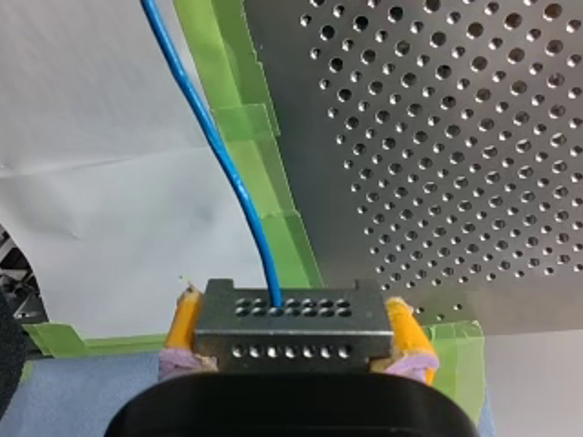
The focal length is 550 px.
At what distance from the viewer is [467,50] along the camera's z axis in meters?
0.319

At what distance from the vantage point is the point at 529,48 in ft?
1.028

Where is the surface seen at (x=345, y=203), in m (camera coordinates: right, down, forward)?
(0.039, -0.011, 0.401)

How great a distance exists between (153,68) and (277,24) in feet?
0.300

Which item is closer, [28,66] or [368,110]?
[368,110]

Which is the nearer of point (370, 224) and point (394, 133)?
point (394, 133)

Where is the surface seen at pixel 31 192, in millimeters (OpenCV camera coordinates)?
(-227, -23, 481)

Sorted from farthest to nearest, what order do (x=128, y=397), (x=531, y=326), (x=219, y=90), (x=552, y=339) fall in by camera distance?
(x=128, y=397) > (x=552, y=339) > (x=531, y=326) > (x=219, y=90)

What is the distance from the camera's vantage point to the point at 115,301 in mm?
530

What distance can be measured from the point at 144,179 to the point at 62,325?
0.238 metres

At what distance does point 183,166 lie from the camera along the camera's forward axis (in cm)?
41.0

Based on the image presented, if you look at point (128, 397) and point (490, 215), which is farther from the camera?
point (128, 397)

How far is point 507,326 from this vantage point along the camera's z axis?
0.450 m

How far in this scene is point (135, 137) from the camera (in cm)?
40.5

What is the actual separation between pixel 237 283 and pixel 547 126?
0.883 ft

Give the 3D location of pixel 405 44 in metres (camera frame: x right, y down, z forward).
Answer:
(0.067, -0.102, 0.326)

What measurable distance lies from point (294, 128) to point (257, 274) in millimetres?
147

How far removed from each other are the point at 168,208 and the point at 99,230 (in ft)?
0.271

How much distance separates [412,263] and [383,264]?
22mm

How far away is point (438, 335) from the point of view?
47.0 centimetres

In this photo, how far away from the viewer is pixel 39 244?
0.524 meters

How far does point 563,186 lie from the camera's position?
362mm

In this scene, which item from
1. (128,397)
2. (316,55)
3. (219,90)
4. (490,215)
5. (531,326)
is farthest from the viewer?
(128,397)
